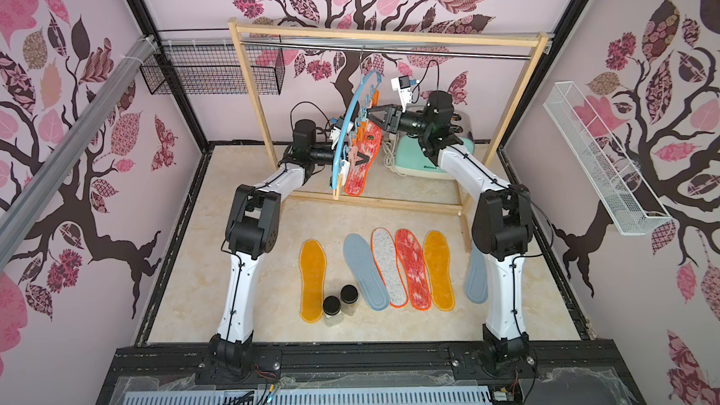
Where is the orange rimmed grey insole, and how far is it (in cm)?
(382, 243), 95.6 cm
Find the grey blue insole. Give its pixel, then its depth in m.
(356, 248), 0.954 m
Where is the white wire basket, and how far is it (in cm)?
(610, 180), 78.2 cm
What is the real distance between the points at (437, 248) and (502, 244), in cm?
37.4
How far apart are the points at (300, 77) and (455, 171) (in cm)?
62.7
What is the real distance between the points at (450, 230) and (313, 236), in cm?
43.8
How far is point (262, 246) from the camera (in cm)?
62.4
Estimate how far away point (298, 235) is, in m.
0.993
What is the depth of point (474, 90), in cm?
111.4
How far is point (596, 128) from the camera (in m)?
0.820
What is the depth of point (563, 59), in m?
0.945
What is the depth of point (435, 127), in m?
0.767
